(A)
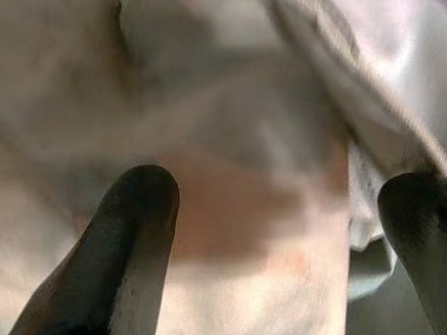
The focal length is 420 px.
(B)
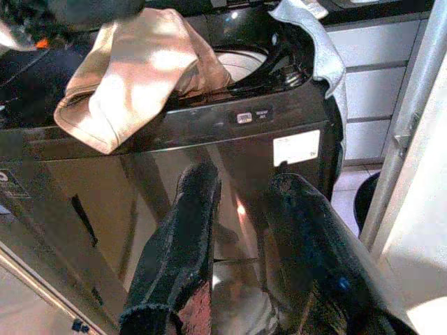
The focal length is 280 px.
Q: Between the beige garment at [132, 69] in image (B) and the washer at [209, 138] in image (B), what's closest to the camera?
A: the beige garment
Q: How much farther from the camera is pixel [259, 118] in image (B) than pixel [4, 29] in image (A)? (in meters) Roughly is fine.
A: 0.22 meters
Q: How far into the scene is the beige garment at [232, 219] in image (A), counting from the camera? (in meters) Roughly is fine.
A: ~0.12 meters
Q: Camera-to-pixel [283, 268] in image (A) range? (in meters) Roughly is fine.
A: ~0.12 meters
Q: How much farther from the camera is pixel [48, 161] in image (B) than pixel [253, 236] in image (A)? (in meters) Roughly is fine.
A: 0.29 meters
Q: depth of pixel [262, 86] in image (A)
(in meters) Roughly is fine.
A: ~0.11 meters
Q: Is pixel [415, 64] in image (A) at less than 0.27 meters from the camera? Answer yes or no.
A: yes
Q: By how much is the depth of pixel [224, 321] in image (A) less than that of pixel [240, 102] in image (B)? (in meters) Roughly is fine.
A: 0.23 meters
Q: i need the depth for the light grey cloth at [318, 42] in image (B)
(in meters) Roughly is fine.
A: ~0.35 meters
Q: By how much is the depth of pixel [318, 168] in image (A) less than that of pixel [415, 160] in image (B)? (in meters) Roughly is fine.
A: 0.18 meters
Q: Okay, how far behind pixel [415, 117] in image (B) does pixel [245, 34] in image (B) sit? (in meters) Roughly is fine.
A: ~0.34 meters
